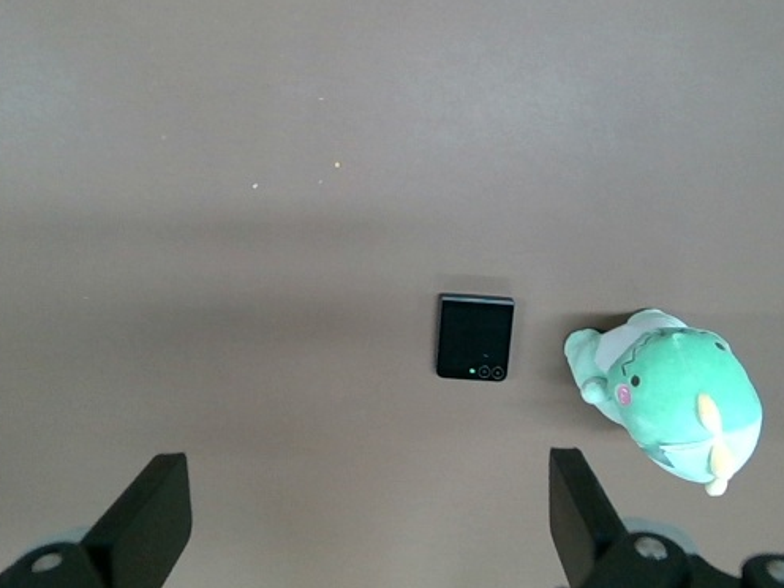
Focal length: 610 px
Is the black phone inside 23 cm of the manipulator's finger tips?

no

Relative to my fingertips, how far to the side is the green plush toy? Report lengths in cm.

right: 19.7 cm

